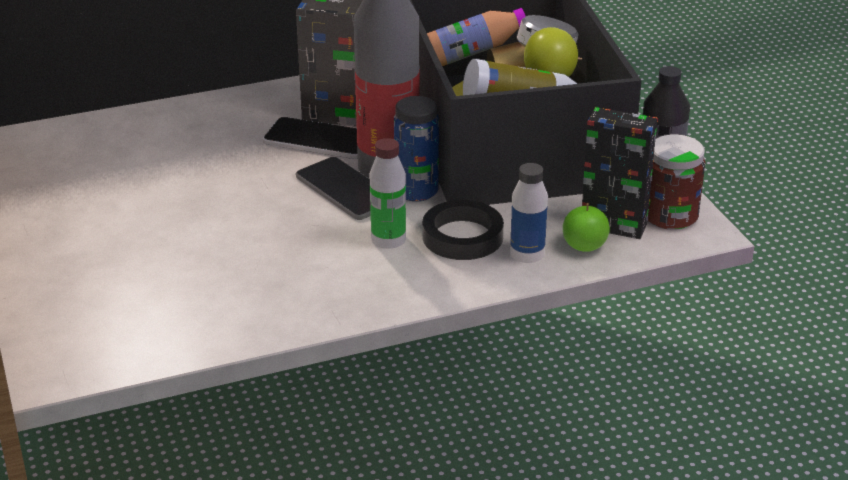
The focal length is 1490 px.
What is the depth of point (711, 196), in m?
3.340
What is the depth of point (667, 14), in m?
4.112
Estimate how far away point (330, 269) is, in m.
1.915
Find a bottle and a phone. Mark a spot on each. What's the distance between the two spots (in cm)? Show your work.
Bottle: at (474, 35), depth ≈ 219.5 cm
Phone: at (313, 137), depth ≈ 217.6 cm
Difference across the image ≈ 28.1 cm
Depth difference = 219.5 - 217.6 = 1.9 cm
Total distance = sqrt(difference across the image^2 + depth difference^2) = sqrt(28.1^2 + 1.9^2) = 28.2 cm
